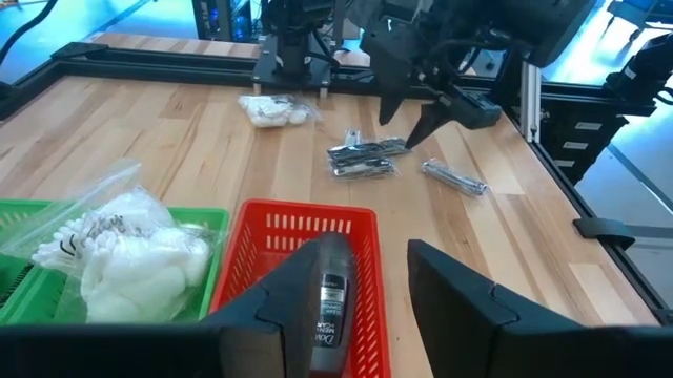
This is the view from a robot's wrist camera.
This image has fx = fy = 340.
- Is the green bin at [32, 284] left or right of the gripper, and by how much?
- Left by 21.2 centimeters.
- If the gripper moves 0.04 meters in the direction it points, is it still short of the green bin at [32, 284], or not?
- Yes.
